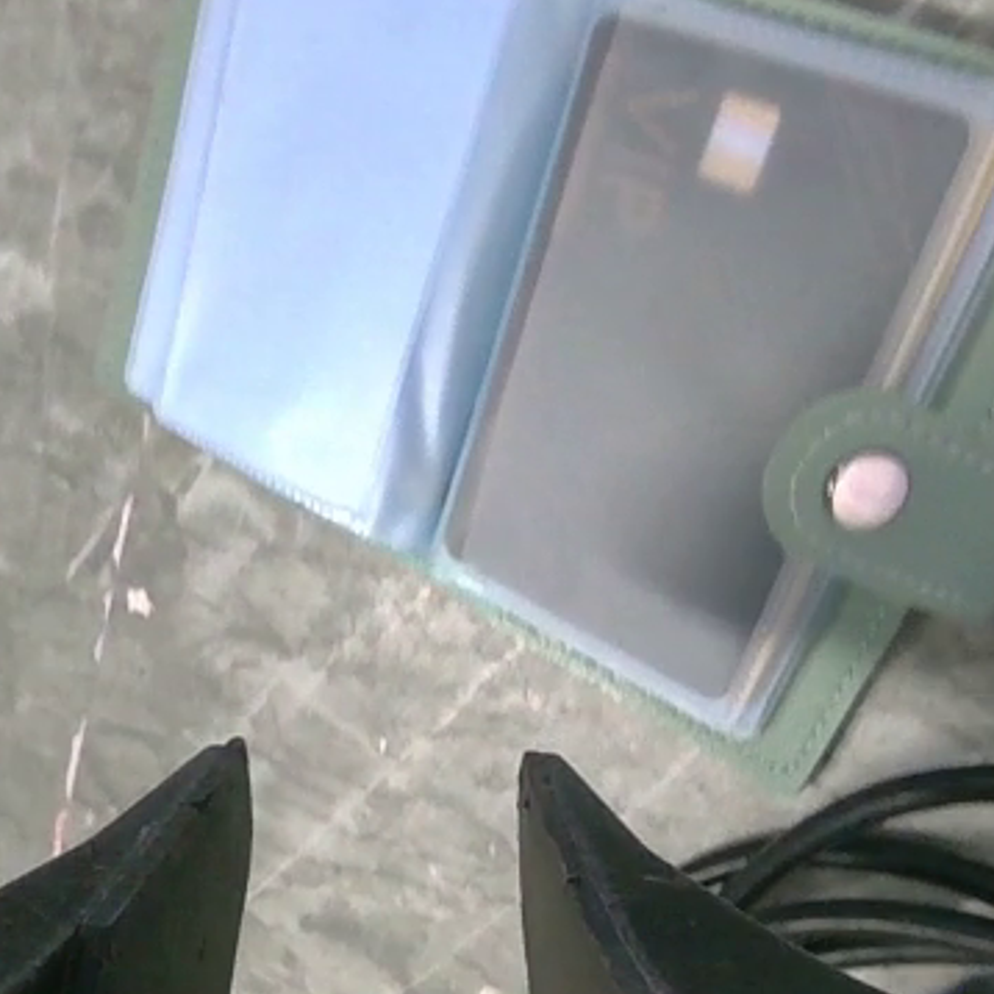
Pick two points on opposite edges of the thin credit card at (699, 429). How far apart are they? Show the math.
True span ≈ 8.8 cm
Opposite edges: (627, 671), (808, 64)
Span in pixels = sqrt((808 - 627)^2 + (671 - 64)^2) = 633 px
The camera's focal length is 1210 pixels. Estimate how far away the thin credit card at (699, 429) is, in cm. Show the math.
Depth = focal length * true span / span in pixels = 1210 * 8.8 / 633 = 16.8 cm
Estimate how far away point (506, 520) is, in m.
0.194
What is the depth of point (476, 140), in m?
0.182
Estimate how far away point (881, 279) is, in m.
0.155
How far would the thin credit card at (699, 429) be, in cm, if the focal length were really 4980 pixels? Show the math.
Depth = focal length * true span / span in pixels = 4980 * 8.8 / 633 = 69.2 cm
